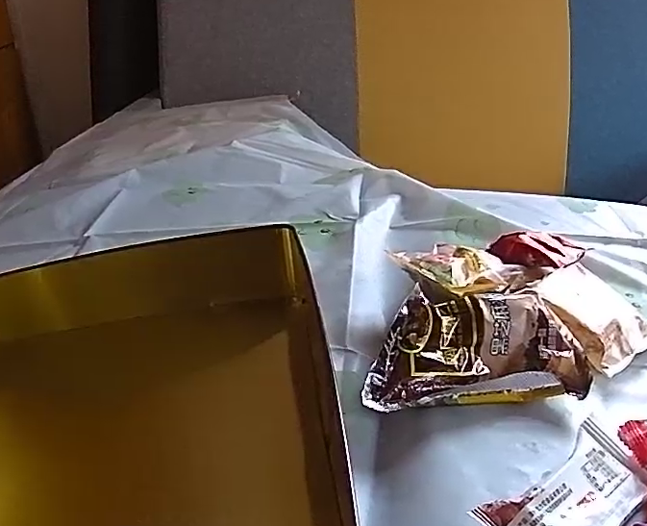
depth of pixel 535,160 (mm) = 996
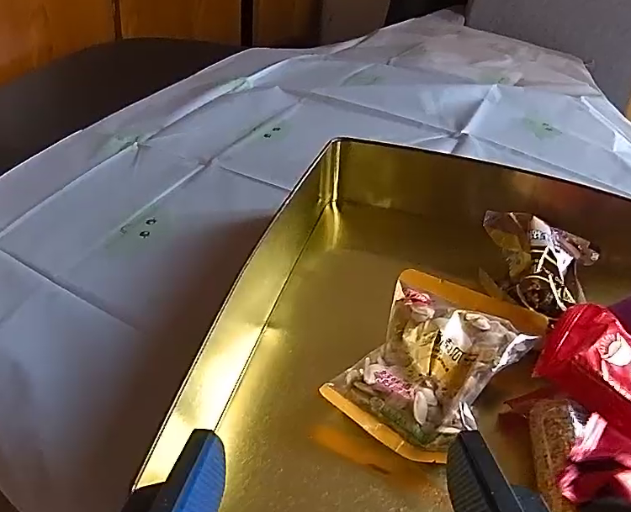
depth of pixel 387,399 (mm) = 216
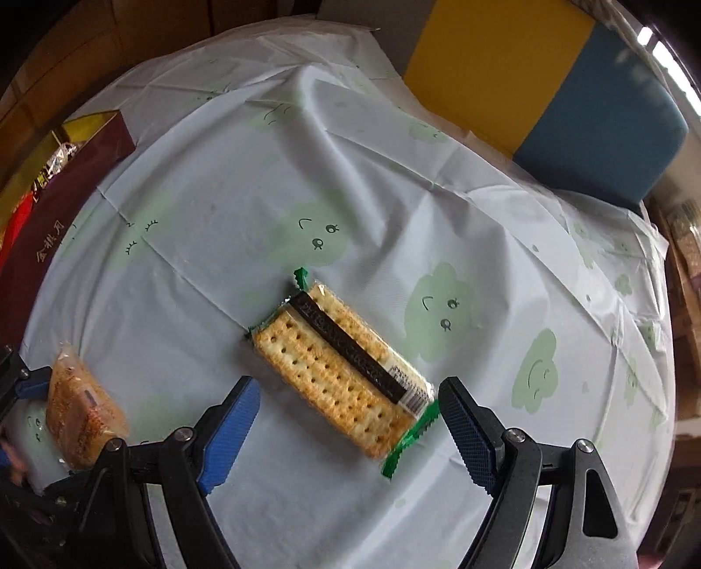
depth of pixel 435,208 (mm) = 181
